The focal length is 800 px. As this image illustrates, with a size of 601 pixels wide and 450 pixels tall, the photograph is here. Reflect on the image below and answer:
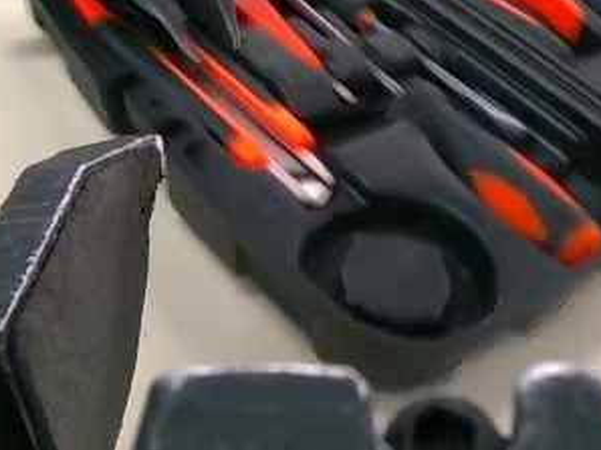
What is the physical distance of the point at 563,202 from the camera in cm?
25.0

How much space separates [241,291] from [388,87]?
0.334 ft

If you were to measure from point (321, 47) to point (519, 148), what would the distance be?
0.084 meters

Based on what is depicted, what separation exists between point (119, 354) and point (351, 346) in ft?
0.434

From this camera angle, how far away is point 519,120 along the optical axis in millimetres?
289

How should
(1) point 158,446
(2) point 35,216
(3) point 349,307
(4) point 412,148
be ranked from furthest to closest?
(4) point 412,148 → (3) point 349,307 → (2) point 35,216 → (1) point 158,446

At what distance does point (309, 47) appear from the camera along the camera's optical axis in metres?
0.303

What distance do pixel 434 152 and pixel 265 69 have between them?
68 millimetres

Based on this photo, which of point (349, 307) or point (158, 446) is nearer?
point (158, 446)

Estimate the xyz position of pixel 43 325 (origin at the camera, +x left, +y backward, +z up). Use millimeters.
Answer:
(20, -66, -8)

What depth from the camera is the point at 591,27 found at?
0.330 metres

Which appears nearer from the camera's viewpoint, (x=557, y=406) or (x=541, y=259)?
(x=557, y=406)

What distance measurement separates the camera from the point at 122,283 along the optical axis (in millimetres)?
86

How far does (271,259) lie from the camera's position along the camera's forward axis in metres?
0.225

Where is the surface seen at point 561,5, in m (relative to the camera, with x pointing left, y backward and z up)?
(-0.115, -0.334, 0.097)

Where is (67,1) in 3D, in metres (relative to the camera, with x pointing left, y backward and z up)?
(0.086, -0.294, 0.084)

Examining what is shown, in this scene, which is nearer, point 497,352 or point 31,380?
point 31,380

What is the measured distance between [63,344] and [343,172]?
0.193 meters

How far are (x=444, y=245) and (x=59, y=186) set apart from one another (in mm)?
182

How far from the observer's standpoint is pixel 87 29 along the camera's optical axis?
0.286 metres

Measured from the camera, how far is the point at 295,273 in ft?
0.718

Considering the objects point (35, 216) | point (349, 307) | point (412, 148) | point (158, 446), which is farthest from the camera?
point (412, 148)

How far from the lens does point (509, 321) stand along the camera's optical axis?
0.217 m
